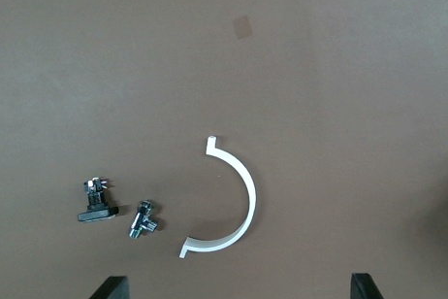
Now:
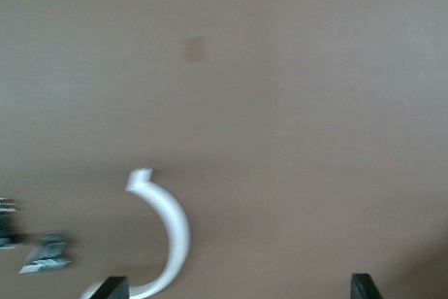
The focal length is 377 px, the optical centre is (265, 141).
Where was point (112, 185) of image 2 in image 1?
[187, 155]
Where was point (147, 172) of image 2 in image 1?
[215, 139]
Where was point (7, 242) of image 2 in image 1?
[111, 213]
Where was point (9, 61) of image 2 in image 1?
[90, 63]
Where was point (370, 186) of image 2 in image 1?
[410, 124]
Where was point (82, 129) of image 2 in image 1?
[157, 111]
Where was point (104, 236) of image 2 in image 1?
[187, 199]
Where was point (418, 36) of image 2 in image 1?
out of view
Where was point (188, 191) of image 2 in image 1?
[252, 151]
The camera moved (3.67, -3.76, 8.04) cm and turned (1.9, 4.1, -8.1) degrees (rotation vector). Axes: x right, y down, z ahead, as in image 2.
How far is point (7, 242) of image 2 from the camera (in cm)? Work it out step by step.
In image 1: (111, 213)
Lens distortion: small
Corrected for the turn = (111, 213) rotated by (-1.9, -4.1, 8.1) degrees = (68, 203)
Shift in x = 68 - 7 = 61 px
Pixels from centre = 68 - 265 = -197 px
Depth = (focal length · move right - pixels from centre · move ahead) / shift = (377 · 3.67 - (-197) · 8.04) / 61 = (1383.59 - (-1583.88)) / 61 = 2967.47 / 61 = 48.6 cm
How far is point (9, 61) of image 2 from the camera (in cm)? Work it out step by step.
In image 1: (90, 63)
Lens distortion: small
Corrected for the turn = (90, 63) rotated by (-1.9, -4.1, 8.1) degrees = (70, 47)
Shift in x = 70 - 9 = 61 px
Pixels from centre = 70 - 265 = -195 px
Depth = (focal length · move right - pixels from centre · move ahead) / shift = (377 · 3.67 - (-195) · 8.04) / 61 = (1383.59 - (-1567.8)) / 61 = 2951.39 / 61 = 48.4 cm
